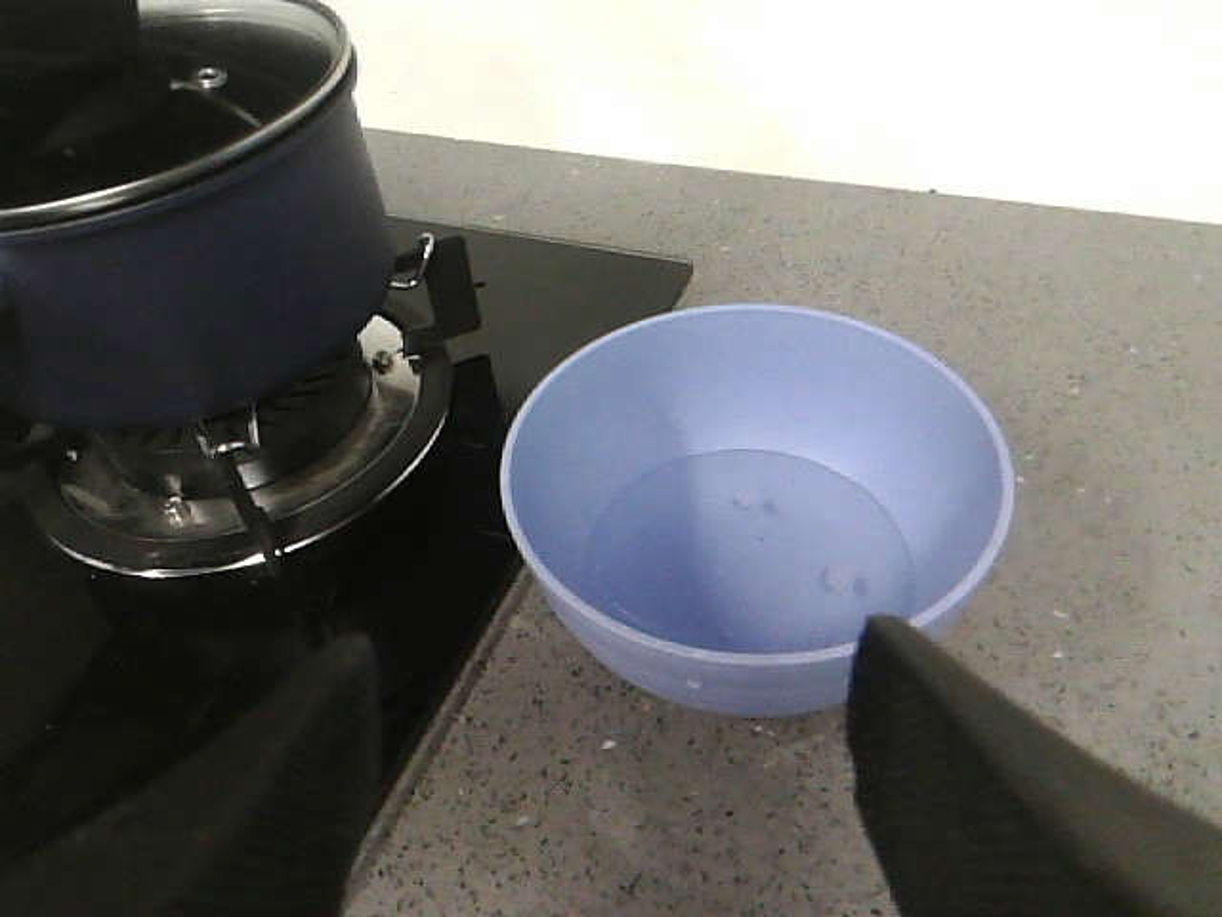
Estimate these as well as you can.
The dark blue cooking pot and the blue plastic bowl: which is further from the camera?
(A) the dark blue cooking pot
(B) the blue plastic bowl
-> (B) the blue plastic bowl
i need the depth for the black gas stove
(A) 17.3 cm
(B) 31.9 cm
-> (B) 31.9 cm
